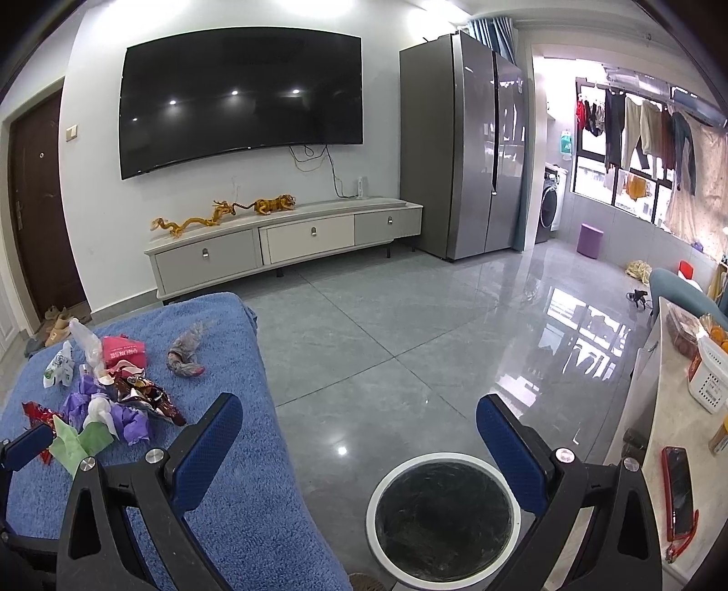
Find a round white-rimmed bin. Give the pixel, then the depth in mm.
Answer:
[443, 513], 456 mm

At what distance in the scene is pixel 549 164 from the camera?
222.6cm

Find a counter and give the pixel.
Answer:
[641, 409]

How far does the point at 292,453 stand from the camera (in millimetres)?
698

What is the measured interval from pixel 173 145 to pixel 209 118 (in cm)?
25.1

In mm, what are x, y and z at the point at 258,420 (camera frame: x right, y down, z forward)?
(-103, 106, 259)

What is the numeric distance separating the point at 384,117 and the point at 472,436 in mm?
2114

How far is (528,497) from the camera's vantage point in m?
0.063

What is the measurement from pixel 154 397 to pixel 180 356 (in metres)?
0.082

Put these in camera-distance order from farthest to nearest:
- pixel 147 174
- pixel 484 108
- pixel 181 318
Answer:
pixel 484 108 > pixel 147 174 > pixel 181 318

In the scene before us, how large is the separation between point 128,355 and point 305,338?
2.900 feet

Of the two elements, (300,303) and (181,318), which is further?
(300,303)

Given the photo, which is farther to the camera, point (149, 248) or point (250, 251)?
point (250, 251)

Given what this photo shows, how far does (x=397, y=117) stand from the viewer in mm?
1766

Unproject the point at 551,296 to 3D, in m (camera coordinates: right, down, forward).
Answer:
(1.290, -0.140, 1.560)

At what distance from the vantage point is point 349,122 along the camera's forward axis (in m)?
1.545

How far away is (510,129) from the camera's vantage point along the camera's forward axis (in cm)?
159.8

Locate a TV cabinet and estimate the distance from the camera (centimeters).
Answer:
(282, 245), 152.0 centimeters

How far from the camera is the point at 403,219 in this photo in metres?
1.904

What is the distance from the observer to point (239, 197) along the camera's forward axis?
4.871 ft
